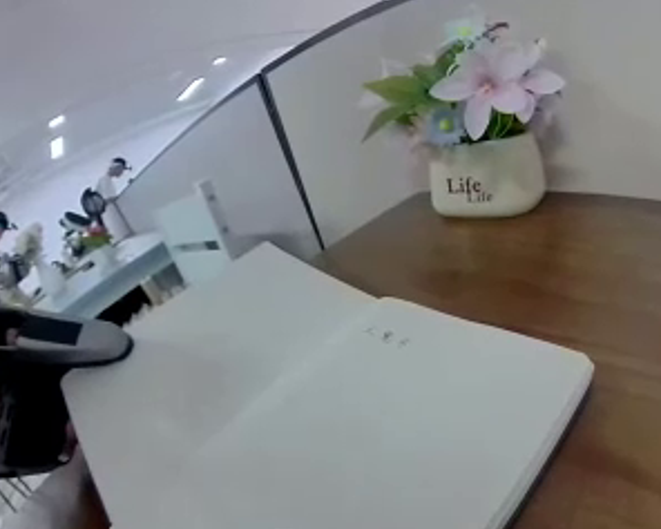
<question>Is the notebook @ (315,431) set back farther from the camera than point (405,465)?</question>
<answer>Yes</answer>
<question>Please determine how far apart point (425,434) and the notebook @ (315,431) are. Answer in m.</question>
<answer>approx 0.043 m</answer>
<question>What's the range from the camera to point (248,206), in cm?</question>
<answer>Point (248,206) sits about 90.2 cm away.</answer>
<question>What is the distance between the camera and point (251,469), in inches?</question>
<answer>Roughly 4.5 in.</answer>
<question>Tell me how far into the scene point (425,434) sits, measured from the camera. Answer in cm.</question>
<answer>Looks like 10.0 cm.</answer>
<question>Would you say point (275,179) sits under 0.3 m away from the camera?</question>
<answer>No</answer>
